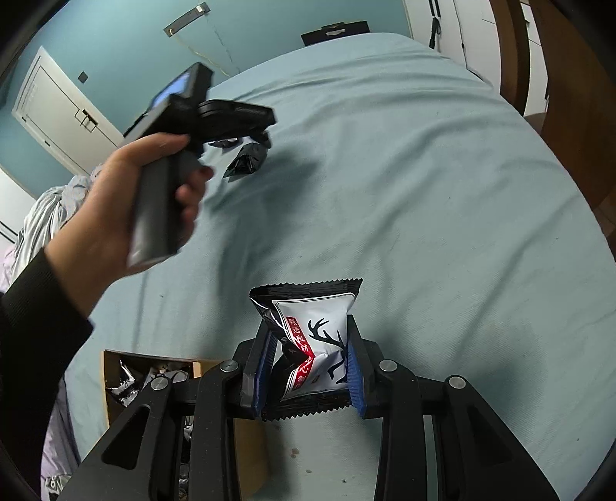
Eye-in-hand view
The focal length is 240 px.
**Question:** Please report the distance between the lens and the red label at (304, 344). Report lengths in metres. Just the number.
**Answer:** 0.101

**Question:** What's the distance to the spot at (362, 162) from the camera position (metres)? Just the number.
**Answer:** 0.176

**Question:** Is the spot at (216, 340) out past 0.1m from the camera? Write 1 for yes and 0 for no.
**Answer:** 1

